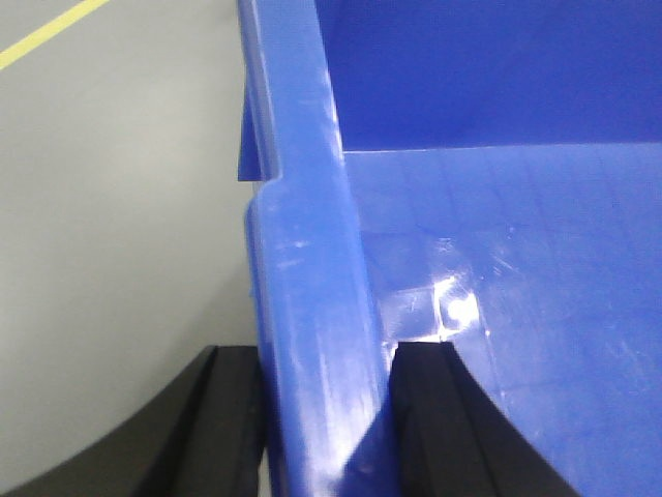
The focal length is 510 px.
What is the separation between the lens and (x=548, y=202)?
32.5 centimetres

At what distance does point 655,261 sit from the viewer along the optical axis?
13.11 inches

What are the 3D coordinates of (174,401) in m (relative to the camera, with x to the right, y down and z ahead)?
(-0.025, 0.030, 0.088)

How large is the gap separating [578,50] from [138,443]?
279 mm

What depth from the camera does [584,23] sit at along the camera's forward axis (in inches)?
10.04

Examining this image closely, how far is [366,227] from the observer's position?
0.324 m

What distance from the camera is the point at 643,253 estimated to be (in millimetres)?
349

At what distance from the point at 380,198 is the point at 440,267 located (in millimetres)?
59

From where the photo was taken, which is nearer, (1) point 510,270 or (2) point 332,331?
(2) point 332,331

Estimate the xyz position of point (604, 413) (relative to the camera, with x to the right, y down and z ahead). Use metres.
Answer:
(0.161, 0.106, 0.289)

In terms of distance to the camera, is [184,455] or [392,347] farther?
[392,347]

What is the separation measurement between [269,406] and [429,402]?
0.099 feet

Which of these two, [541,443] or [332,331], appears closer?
[332,331]

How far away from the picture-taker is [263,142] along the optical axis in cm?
11.7

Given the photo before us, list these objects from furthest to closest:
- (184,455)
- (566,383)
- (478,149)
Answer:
(478,149) > (566,383) > (184,455)

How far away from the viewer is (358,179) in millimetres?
333

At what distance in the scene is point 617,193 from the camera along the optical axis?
0.356 m

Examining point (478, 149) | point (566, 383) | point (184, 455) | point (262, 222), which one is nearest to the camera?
point (184, 455)

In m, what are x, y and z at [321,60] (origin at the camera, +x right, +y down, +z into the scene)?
(0.001, -0.039, 0.120)

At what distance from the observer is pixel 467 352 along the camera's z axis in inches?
11.69

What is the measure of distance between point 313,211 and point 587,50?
234mm

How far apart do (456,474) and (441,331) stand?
229mm

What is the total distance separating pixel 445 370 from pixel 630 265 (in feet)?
0.992
